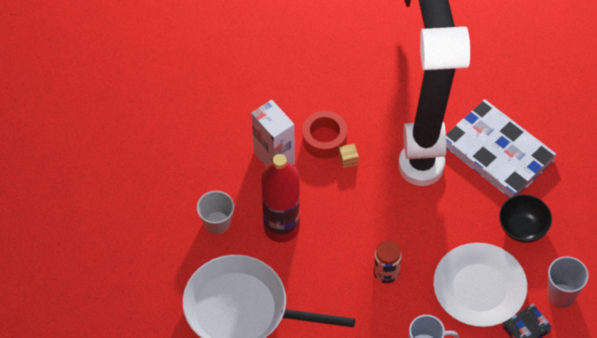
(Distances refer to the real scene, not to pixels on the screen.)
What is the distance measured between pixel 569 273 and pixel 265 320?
2.364ft

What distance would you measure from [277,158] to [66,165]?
2.094 feet

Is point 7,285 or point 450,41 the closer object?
point 450,41

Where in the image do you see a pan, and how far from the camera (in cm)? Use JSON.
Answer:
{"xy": [241, 300], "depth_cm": 360.8}

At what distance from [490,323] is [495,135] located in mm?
511

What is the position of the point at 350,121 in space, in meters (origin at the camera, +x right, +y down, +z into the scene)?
(0.131, -0.120, 3.871)

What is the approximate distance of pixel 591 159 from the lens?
12.498 feet

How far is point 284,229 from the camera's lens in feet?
11.94

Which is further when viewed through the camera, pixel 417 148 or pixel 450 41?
pixel 417 148

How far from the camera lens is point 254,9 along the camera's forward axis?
159.65 inches

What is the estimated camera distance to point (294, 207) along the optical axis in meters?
3.57

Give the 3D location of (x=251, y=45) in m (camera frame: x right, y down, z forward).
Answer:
(-0.122, -0.322, 3.995)

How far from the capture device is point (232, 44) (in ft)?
13.12

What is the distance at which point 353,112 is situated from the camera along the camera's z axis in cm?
388.5

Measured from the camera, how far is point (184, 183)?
12.400ft

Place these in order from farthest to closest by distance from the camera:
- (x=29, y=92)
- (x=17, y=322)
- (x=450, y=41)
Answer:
(x=29, y=92)
(x=17, y=322)
(x=450, y=41)

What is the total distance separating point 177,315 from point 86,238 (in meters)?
0.31

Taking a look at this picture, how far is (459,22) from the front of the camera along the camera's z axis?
4.03 meters
